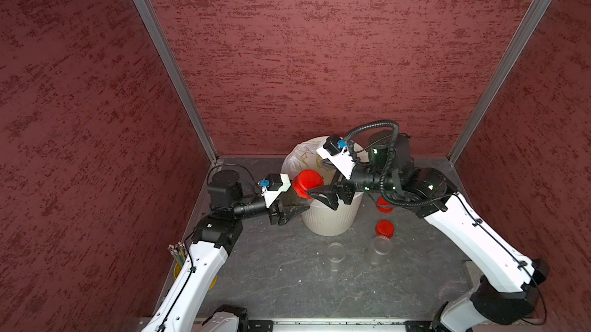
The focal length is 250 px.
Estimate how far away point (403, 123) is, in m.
1.11
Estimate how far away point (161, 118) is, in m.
0.87
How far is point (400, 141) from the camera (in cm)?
43.2
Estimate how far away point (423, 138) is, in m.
1.18
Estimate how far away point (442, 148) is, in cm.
123.1
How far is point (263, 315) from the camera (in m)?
0.79
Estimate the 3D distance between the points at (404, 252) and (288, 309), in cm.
46.1
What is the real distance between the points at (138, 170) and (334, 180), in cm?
63.4
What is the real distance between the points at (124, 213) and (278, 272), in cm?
49.6
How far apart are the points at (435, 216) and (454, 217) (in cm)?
2.9
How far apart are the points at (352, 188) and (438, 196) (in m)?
0.17
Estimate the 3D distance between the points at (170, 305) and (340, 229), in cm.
60.4
